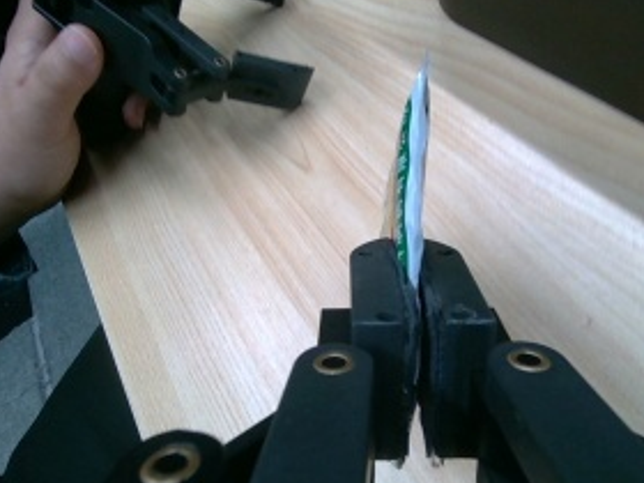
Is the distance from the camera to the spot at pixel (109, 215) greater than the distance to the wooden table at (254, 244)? Yep
